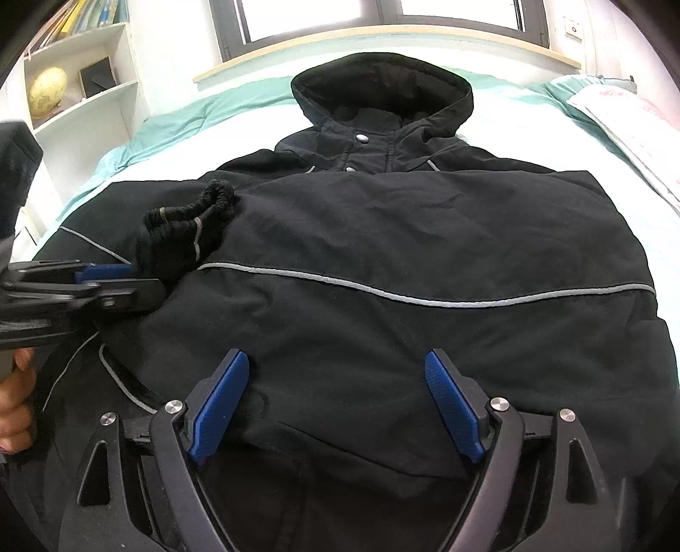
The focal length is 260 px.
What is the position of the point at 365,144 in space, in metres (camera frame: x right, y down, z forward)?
(0.026, -0.144, 0.244)

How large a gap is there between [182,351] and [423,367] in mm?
121

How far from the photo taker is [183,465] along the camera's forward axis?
0.045m

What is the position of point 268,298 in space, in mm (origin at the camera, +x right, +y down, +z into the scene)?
(-37, 8, 133)

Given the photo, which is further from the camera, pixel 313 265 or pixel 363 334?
pixel 313 265

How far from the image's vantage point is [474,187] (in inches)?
6.49

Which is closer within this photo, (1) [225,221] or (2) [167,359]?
(2) [167,359]

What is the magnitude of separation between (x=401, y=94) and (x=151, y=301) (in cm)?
39.3

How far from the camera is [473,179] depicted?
0.168 metres

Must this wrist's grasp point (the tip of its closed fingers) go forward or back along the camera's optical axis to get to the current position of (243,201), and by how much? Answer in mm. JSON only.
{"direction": "forward", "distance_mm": 58}

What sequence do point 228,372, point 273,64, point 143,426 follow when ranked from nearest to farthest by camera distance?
point 143,426 → point 228,372 → point 273,64

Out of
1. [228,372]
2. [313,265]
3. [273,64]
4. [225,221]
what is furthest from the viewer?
[273,64]

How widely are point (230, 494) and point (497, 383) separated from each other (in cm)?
12.0

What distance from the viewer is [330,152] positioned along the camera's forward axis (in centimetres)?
25.2

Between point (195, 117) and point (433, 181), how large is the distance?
93.4 cm

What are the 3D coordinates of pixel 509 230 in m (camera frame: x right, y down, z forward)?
(0.107, -0.033, 0.138)

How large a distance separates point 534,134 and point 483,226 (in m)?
0.381

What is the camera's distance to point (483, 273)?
0.125 metres

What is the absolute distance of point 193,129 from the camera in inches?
26.96

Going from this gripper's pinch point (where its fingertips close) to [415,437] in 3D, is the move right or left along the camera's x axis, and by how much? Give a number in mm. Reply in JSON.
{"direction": "right", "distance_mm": 28}

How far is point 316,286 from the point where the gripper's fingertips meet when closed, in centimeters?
3.7

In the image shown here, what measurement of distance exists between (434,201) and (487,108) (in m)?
0.472

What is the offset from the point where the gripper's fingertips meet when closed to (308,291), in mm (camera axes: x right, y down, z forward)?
(-17, -32, 3)

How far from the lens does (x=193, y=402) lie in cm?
7.1

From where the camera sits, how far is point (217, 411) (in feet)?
0.245

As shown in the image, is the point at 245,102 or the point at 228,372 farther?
the point at 245,102

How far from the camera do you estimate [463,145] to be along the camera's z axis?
216 millimetres
